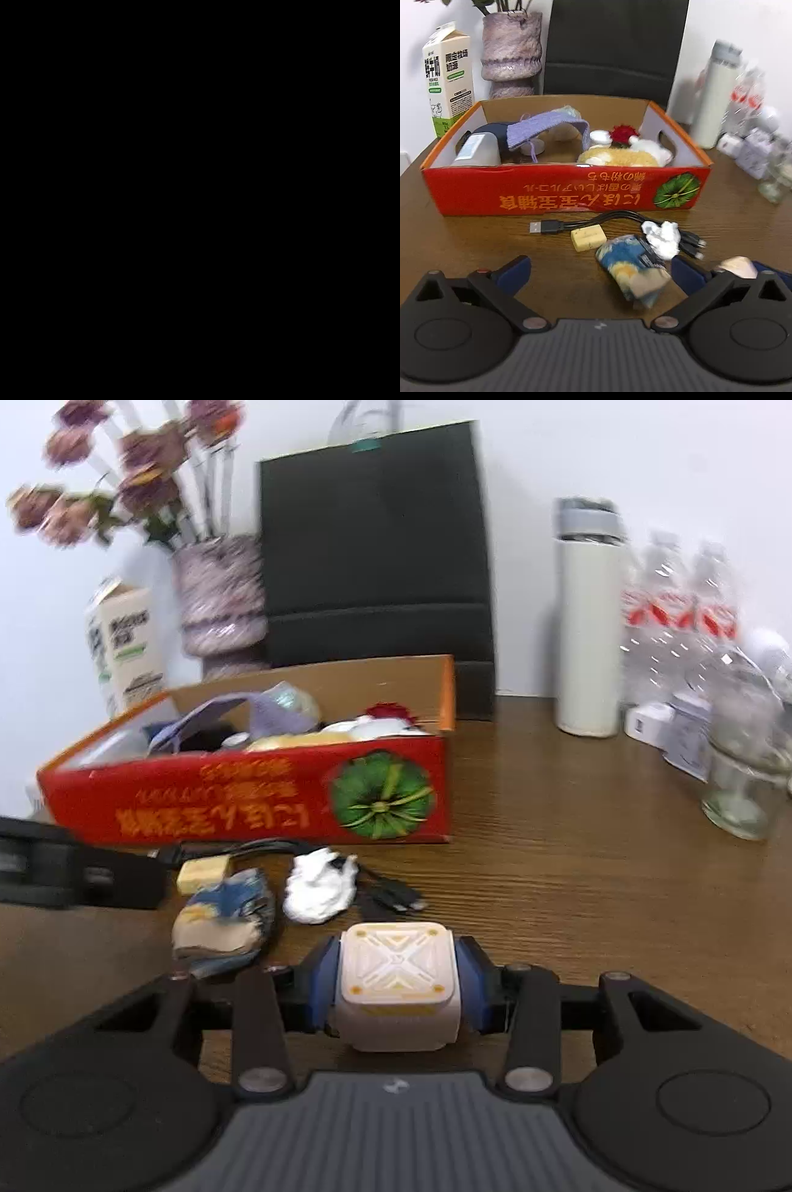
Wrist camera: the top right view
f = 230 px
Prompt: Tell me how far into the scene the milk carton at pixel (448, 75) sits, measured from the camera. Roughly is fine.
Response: 287 mm

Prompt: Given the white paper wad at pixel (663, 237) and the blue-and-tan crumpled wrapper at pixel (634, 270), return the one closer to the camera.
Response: The blue-and-tan crumpled wrapper

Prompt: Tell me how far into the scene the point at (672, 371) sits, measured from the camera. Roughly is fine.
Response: 35 mm

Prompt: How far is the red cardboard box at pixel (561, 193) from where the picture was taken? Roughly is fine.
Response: 223 mm

